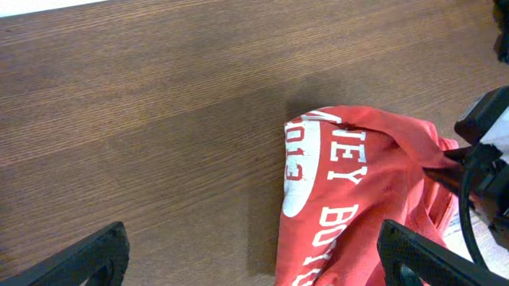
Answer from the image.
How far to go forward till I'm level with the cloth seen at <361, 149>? 16 cm.
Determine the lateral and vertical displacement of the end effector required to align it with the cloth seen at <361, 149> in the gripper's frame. Right by 11 cm, down by 5 cm.
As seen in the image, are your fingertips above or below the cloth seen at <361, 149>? Below.
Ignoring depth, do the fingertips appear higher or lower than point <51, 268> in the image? Higher.
